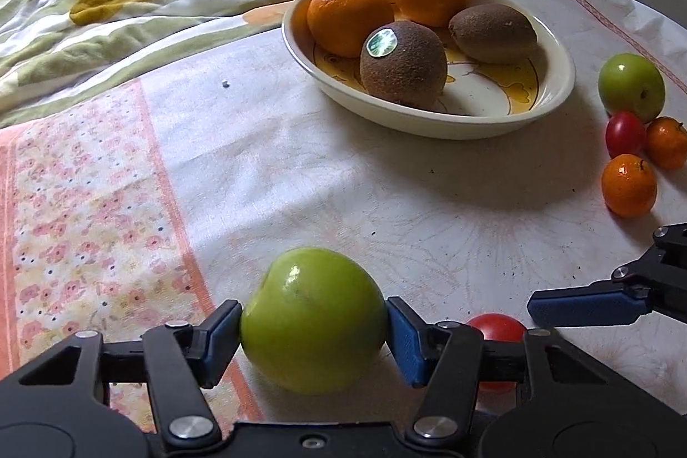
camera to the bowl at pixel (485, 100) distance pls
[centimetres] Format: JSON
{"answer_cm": 24.4}
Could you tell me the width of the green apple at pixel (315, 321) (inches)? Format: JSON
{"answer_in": 1.7}
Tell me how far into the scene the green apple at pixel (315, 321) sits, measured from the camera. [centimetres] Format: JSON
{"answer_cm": 12.1}
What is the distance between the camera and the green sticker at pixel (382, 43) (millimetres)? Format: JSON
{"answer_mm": 217}
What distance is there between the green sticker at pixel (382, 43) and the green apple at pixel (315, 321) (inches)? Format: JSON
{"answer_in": 6.5}
